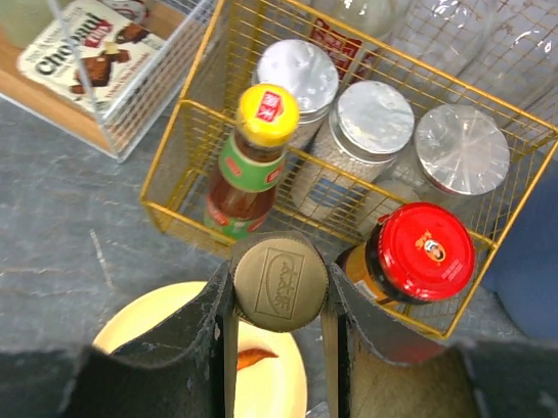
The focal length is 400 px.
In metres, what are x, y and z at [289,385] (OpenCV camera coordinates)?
(0.010, 0.166, 0.368)

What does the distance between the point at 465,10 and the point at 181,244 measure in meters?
0.311

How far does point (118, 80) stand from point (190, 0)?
147 millimetres

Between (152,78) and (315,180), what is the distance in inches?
7.74

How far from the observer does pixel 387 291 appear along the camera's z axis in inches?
10.67

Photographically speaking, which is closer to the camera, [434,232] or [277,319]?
[277,319]

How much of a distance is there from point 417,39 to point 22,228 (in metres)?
0.386

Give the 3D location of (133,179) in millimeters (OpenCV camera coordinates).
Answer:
(-152, -31, 421)

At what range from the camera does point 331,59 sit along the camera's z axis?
11.91 inches

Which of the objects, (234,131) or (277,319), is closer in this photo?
(277,319)

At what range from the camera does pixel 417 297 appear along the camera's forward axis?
25.2 centimetres

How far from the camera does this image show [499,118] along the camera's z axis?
0.287 meters

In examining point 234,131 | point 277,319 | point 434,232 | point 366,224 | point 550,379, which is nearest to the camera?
point 550,379

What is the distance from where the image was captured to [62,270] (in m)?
0.383

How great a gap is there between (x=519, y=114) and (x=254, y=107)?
19.4cm

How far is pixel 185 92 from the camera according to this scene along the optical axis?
28.2 cm

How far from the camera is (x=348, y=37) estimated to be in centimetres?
28.2

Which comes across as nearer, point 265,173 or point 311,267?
point 311,267

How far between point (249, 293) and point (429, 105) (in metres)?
0.238

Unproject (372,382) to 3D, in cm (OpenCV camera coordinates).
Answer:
(1.7, 3.1, 7.0)

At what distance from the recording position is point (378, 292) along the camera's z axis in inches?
11.45

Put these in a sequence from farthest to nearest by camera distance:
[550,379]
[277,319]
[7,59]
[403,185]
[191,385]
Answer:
[7,59] → [403,185] → [277,319] → [191,385] → [550,379]

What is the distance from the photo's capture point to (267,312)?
0.373 ft
